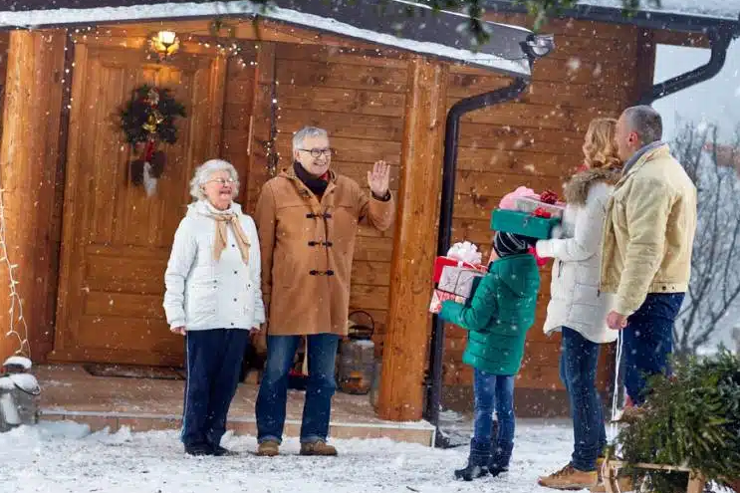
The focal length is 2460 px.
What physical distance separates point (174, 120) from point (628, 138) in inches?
314

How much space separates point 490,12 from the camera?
19.0 metres

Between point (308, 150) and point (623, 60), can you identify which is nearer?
point (308, 150)

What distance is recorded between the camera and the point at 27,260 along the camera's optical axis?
15.2m

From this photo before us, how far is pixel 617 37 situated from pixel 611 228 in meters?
8.53

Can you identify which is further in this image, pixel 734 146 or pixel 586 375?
pixel 734 146

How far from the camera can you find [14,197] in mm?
15076

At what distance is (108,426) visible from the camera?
14.9 metres

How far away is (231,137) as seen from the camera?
19.1 metres

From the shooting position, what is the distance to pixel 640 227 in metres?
11.1

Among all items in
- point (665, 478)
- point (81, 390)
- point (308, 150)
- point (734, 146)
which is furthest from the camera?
point (734, 146)

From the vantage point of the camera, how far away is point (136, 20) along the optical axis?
14.6 m

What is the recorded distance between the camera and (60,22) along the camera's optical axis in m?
14.6

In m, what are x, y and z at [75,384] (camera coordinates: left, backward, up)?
(2.02, -16.86, -0.95)

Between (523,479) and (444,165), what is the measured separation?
3.74 meters

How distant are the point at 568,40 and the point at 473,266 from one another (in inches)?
283

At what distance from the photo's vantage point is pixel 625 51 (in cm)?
1989

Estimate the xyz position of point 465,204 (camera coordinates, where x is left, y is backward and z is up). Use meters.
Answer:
(-0.76, -19.55, 0.33)

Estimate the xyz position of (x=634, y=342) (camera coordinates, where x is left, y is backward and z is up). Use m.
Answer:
(-1.23, -11.46, -0.45)

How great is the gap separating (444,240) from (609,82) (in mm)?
4135

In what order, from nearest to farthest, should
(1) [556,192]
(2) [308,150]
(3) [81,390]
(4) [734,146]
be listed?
(2) [308,150] → (3) [81,390] → (1) [556,192] → (4) [734,146]

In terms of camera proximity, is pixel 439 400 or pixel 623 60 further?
pixel 623 60

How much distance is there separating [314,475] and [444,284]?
122 centimetres
